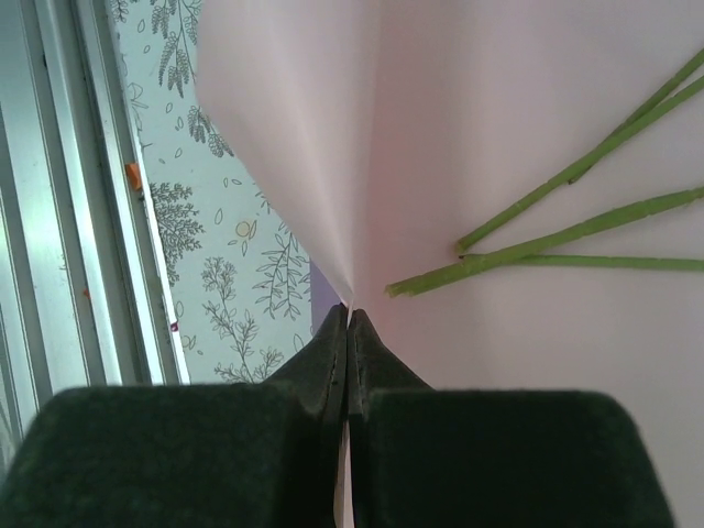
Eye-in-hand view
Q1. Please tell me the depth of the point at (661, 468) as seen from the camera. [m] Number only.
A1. 0.198

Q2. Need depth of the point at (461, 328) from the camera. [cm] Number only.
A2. 20.8

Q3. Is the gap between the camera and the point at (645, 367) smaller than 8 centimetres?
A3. nope

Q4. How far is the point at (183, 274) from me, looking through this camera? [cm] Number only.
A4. 21.9

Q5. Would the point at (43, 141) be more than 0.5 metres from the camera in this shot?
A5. nope

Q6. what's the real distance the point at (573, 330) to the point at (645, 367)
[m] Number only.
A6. 0.037

